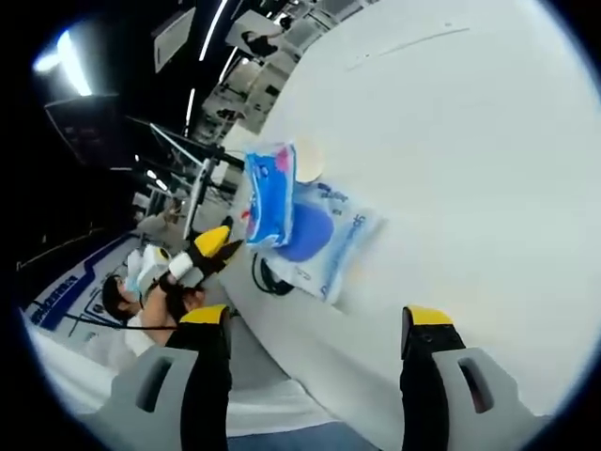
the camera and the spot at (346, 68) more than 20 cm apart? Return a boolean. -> True
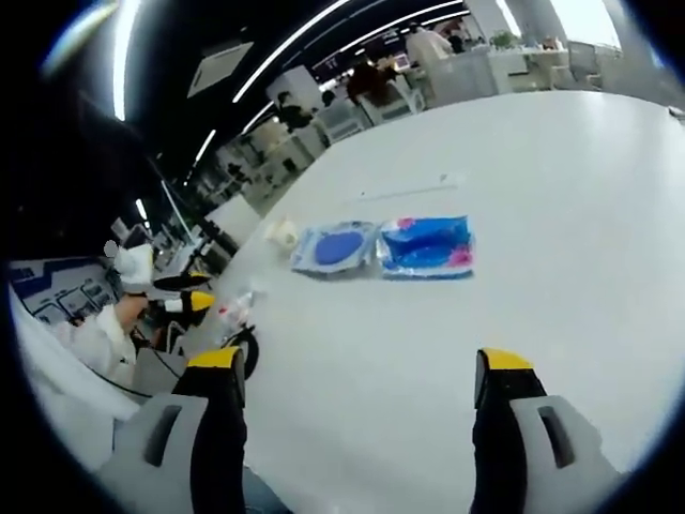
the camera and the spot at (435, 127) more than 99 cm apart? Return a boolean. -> False
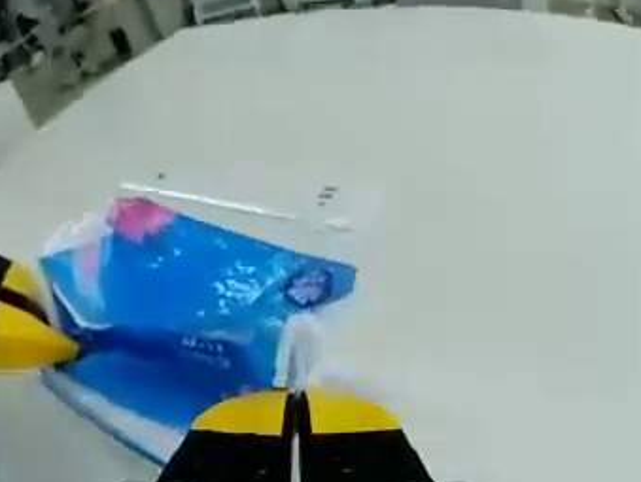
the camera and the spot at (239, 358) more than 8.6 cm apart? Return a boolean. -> True
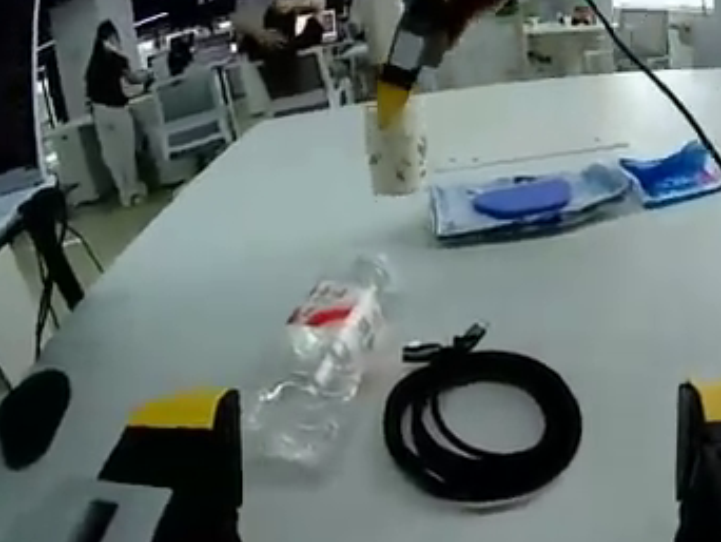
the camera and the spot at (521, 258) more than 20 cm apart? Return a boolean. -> True
